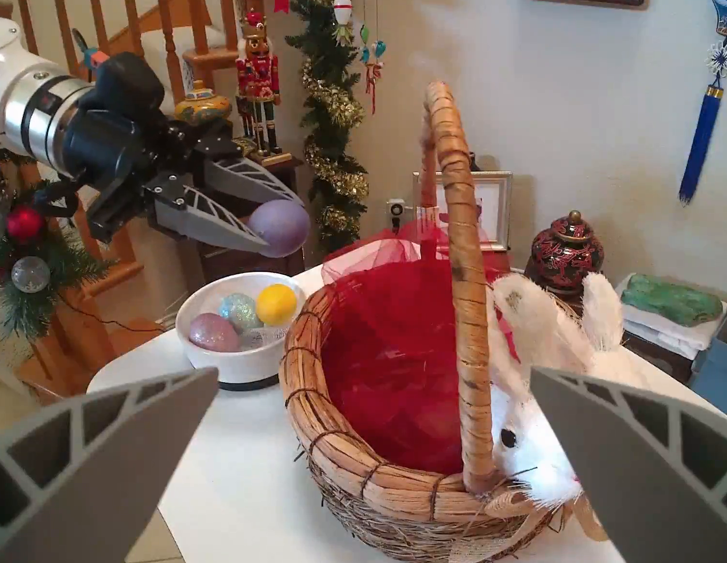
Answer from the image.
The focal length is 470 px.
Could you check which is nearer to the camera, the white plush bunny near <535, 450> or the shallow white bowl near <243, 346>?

The white plush bunny is closer.

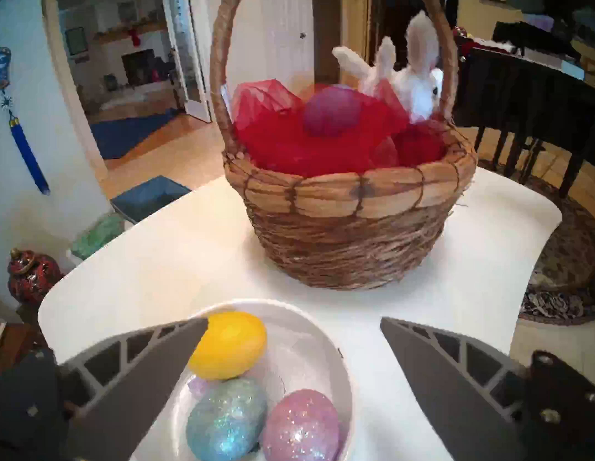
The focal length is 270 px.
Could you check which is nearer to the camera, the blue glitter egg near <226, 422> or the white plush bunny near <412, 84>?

The blue glitter egg is closer.

